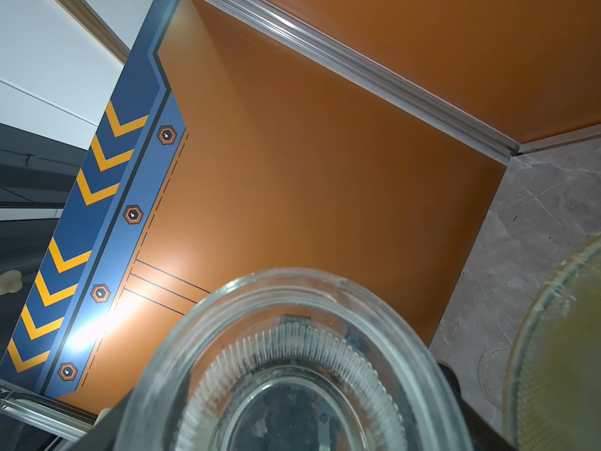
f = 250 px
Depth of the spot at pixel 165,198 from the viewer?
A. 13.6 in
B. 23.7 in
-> B.
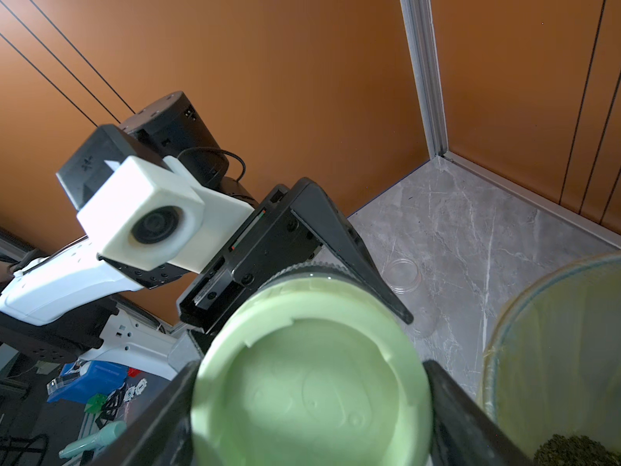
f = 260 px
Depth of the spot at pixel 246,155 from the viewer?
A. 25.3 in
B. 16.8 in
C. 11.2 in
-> A.
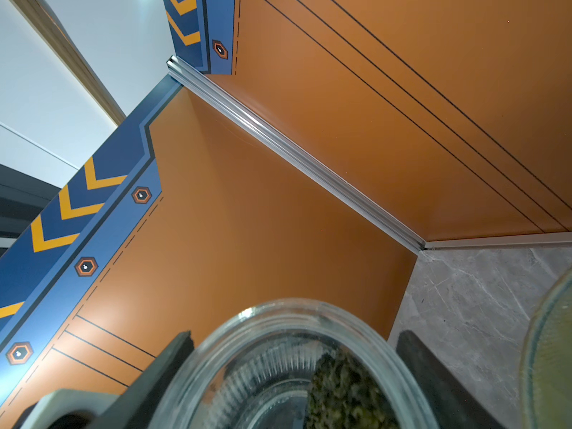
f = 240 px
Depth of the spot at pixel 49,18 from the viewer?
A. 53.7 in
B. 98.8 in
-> A.
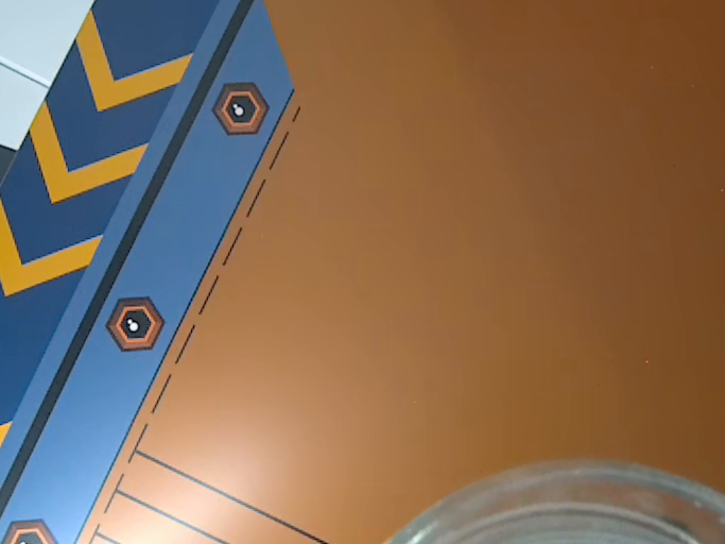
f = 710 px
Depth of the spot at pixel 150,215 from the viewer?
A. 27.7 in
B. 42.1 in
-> A.
